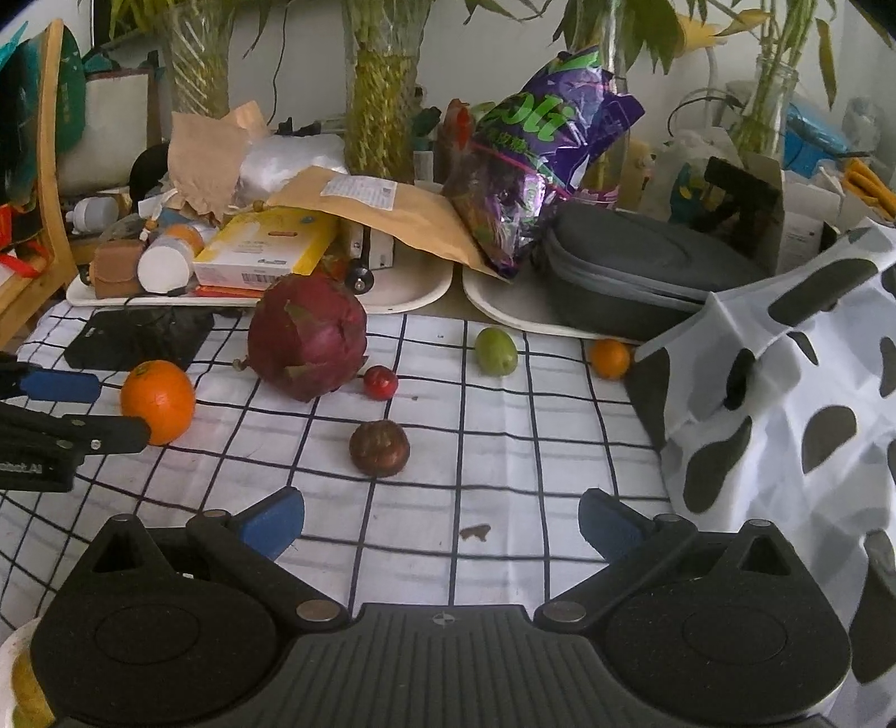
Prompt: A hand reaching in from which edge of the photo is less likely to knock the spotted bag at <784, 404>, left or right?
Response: left

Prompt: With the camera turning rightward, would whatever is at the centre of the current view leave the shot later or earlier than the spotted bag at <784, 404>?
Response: earlier

